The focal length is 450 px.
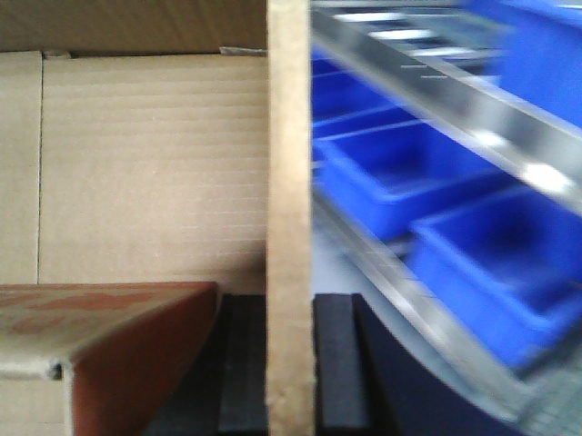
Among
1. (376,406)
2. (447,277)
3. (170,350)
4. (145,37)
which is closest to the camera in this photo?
(376,406)

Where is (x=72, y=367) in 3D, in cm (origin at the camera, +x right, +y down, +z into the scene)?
(-5.7, 4.3, 11.8)

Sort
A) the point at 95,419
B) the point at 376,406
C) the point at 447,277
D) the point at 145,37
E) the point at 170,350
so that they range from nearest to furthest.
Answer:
the point at 376,406 < the point at 95,419 < the point at 170,350 < the point at 145,37 < the point at 447,277

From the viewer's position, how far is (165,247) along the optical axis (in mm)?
270

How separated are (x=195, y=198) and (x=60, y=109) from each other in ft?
0.337

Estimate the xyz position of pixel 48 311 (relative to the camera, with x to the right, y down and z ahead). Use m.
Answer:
(-0.098, 0.044, 0.184)

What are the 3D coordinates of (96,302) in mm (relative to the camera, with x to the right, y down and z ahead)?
(-85, 43, 199)

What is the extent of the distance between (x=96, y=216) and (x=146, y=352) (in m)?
0.147

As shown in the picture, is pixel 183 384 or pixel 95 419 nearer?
pixel 183 384

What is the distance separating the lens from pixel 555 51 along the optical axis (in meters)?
0.628

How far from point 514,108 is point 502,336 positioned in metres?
0.521

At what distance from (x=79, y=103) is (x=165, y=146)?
0.208 feet

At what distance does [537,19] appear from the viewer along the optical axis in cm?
63.9

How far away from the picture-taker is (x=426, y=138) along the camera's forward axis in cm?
116.7

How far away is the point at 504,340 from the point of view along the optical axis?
92.1cm

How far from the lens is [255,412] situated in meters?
0.073

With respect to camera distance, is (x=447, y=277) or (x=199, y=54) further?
(x=447, y=277)

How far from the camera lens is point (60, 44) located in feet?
0.867

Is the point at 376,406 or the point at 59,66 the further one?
the point at 59,66

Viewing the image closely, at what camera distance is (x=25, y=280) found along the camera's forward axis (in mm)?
279

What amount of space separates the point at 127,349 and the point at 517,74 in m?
0.716

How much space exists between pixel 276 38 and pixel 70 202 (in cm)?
23.3

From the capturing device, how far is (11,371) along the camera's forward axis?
0.116 m
